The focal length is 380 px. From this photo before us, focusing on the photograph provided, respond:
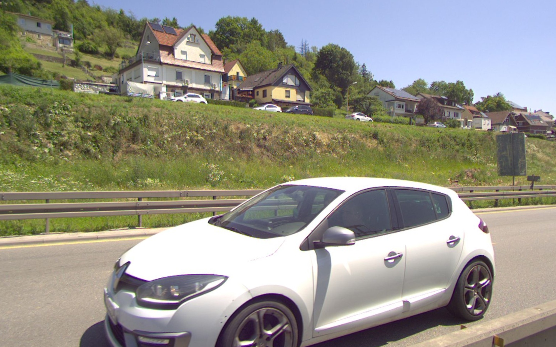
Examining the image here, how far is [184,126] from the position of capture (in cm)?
2616

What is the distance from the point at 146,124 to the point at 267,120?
13264mm

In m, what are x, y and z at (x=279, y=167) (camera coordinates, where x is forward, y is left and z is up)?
(28.46, -0.12, 0.45)

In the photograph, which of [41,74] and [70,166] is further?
[41,74]

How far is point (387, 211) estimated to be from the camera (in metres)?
3.61

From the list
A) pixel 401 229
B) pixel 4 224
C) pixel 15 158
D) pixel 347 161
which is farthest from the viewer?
pixel 347 161

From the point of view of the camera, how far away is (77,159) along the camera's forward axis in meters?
18.7

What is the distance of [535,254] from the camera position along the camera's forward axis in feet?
24.3

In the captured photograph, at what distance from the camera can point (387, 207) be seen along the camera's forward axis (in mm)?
3629

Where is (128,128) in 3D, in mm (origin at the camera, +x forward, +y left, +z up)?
(23205, 9362, 2743)

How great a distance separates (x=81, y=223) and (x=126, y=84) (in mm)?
27504

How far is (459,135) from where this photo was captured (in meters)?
52.3

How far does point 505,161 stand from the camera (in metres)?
19.4

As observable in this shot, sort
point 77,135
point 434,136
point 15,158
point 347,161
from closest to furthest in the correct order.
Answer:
point 15,158
point 77,135
point 347,161
point 434,136

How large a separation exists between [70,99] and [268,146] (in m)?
14.5

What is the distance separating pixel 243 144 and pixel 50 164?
47.9ft

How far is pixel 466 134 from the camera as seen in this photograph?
176 feet

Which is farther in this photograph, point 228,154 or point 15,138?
point 228,154

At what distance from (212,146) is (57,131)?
9.90 meters

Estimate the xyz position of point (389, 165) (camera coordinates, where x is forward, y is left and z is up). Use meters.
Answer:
(36.96, -10.70, 0.74)

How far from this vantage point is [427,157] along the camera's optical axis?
139 ft

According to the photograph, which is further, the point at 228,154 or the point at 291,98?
the point at 291,98

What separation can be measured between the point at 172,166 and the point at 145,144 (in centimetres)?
327
